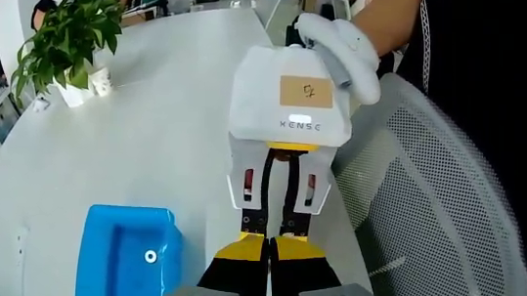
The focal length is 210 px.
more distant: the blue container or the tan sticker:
The blue container
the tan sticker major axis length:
0.025 m
